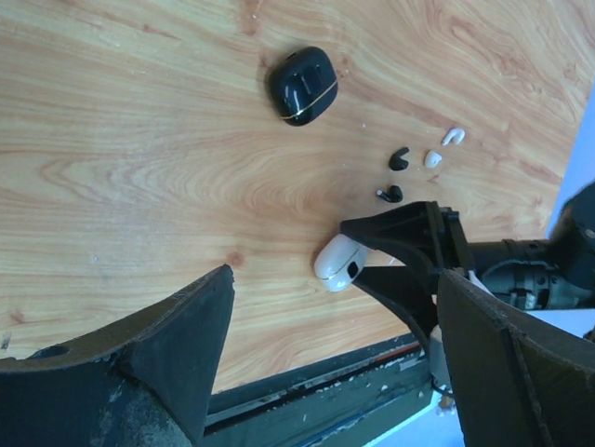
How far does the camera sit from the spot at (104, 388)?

7 cm

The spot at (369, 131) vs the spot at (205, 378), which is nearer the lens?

the spot at (205, 378)

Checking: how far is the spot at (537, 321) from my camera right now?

10 cm

